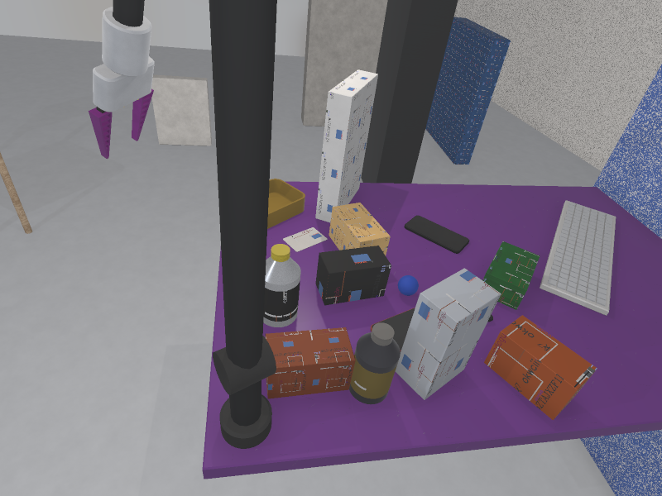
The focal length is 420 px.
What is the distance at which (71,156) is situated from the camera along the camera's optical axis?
2.466 m

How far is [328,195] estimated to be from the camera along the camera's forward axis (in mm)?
951

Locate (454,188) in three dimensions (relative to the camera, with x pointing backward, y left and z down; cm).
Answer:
(-119.2, -35.1, -16.8)

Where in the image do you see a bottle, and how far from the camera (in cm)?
[374, 364], 57.3 cm

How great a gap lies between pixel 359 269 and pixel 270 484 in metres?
0.781

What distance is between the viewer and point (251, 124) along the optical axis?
0.938ft

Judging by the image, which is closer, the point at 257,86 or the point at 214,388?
the point at 257,86

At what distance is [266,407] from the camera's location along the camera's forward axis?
0.569 m

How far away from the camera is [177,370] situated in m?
1.420

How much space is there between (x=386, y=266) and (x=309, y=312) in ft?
0.532

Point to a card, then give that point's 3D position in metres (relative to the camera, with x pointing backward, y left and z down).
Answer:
(304,239), at (-0.930, 0.058, -0.019)

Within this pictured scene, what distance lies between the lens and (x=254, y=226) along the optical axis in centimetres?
34.4

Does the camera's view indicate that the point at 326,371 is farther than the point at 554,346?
No

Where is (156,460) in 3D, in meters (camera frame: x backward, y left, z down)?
(-1.186, 0.492, 0.602)

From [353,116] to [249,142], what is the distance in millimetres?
609

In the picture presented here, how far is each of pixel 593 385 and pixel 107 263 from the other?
5.827ft

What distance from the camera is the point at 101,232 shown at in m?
1.948

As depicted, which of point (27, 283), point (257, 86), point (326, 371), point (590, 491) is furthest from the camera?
point (27, 283)

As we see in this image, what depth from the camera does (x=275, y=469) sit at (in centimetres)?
56.0

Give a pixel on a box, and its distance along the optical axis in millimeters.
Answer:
[352,274], 749 millimeters
